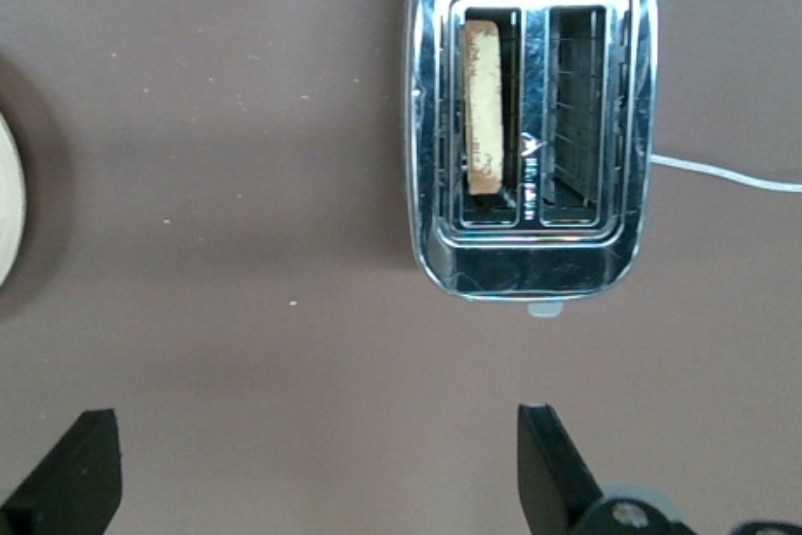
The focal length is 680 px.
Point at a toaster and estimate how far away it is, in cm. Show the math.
Pixel: (530, 128)
Edges: (405, 107), (654, 107)
Apparent span = 654 - 405 = 249 px
Real span ≈ 15.7 cm
Depth = focal length × real span / apparent span = 680 × 15.7 / 249 = 42.9 cm
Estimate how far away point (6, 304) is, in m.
0.655
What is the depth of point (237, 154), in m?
0.617
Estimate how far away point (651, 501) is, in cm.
67.1
